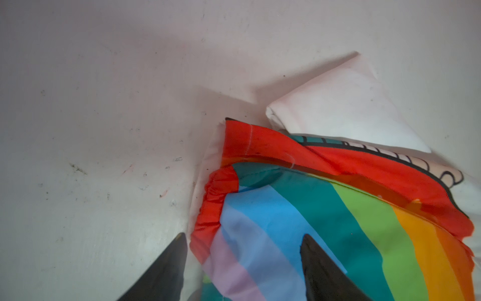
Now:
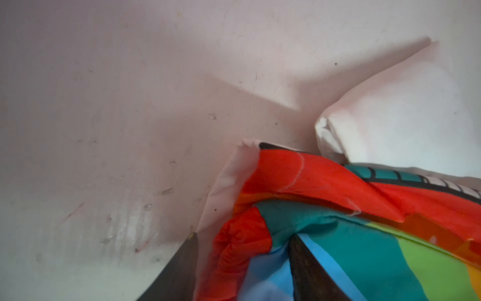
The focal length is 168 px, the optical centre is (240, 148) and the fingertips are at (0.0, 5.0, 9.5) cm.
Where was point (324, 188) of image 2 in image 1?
[267, 146]
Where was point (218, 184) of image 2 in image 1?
[207, 152]
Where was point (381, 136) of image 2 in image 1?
[308, 116]
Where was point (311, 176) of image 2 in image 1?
[257, 139]
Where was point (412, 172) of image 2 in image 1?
[338, 139]
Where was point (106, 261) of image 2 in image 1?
[144, 202]
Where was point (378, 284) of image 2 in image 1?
[324, 220]
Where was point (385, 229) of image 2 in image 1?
[320, 177]
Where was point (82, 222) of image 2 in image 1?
[131, 176]
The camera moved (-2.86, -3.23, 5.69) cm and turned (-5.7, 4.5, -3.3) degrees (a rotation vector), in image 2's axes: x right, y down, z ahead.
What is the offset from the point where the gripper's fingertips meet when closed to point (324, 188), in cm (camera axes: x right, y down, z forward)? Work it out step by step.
Match in image 1: (267, 146)
Lens distortion: small
With the camera's turn undone = (267, 146) rotated by (5.7, -4.5, 3.3) degrees = (254, 130)
Disparity in x = 254 - 324 = -70 px
Pixels from centre = 254 - 240 = 14 px
Depth = (focal length × move right - pixels from centre × move ahead) / disparity = (168 × (-2.86) - 14 × 5.69) / (-70) = (-480.48 - 79.66) / (-70) = -560.14 / (-70) = 8.0 cm
Right of the camera = (x - centre x) × depth / focal length = (324 - 240) × 8.0 / 168 = 4.0 cm
Down from the camera = (y - centre y) × depth / focal length = (188 - 148) × 8.0 / 168 = 1.9 cm
From the fingertips = (right, down, depth) - fingertips = (4.0, 1.9, 8.0) - (0.0, 5.0, 9.5) = (4.0, -3.1, -1.5) cm
Would the fingertips close on that exact spot? no
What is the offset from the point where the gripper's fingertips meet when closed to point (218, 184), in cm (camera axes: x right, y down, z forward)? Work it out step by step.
Match in image 1: (207, 152)
Lens distortion: small
With the camera's turn undone = (207, 152) rotated by (5.7, -4.5, 3.3) degrees = (193, 133)
Disparity in y = 133 - 184 = -51 px
Pixels from centre = 133 - 148 = -15 px
Depth = (focal length × move down - pixels from centre × move ahead) / disparity = (168 × (-3.23) - (-15) × 5.69) / (-51) = (-542.64 - (-85.35)) / (-51) = -457.29 / (-51) = 9.0 cm
Right of the camera = (x - centre x) × depth / focal length = (218 - 240) × 9.0 / 168 = -1.2 cm
Down from the camera = (y - centre y) × depth / focal length = (184 - 148) × 9.0 / 168 = 1.9 cm
From the fingertips = (right, down, depth) - fingertips = (-1.2, 1.9, 9.0) - (0.0, 5.0, 9.5) = (-1.2, -3.1, -0.5) cm
Would the fingertips close on that exact spot? no
